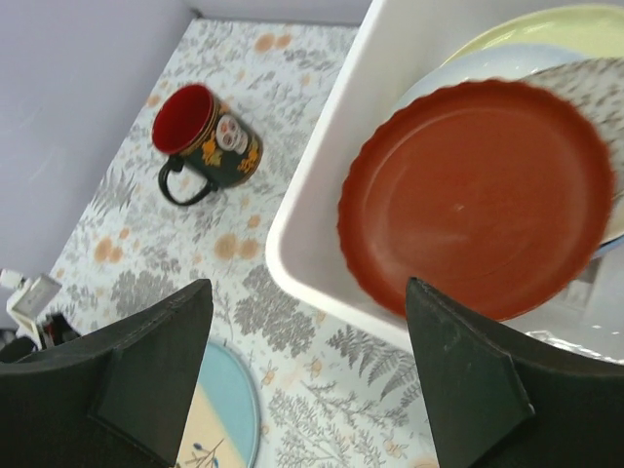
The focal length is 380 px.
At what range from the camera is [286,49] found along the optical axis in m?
0.609

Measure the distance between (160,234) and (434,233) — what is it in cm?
47.3

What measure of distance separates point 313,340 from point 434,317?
0.333 meters

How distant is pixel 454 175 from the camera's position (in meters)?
0.273

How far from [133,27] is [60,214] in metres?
0.387

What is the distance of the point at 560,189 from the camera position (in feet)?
0.750

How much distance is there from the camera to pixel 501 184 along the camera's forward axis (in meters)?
0.252

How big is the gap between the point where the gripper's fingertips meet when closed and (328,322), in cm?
29.2

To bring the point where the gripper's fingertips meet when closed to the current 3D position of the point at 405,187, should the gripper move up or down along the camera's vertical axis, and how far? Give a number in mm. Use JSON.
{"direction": "up", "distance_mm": 58}

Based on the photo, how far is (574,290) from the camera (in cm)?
31.1

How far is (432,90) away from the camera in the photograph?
0.324 m

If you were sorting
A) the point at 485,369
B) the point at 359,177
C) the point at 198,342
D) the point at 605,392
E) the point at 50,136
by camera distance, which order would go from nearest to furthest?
1. the point at 605,392
2. the point at 485,369
3. the point at 198,342
4. the point at 359,177
5. the point at 50,136

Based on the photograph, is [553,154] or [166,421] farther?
[553,154]

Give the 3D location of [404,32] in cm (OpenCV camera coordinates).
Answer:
(8.2, -18.4, 33.9)

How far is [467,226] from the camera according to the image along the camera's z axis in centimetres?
25.8

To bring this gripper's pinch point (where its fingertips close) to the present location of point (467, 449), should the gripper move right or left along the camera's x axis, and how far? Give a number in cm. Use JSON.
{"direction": "right", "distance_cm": 3.8}

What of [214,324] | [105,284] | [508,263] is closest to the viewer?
[508,263]

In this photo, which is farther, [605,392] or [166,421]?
[166,421]

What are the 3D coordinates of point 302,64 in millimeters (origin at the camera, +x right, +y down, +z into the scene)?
(-15, -264, 580)

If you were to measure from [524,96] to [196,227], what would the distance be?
0.459 meters

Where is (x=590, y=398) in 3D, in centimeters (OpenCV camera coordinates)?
(3.7, 2.1, 5.0)

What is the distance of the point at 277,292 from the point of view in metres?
0.473

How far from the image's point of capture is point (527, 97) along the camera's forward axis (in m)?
0.246

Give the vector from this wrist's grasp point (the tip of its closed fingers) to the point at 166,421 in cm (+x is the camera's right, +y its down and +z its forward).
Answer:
(-3.8, 3.0, -4.7)

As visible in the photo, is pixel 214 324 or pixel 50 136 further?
pixel 50 136

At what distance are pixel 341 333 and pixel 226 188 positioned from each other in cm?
28.1

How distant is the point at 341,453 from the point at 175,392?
328mm
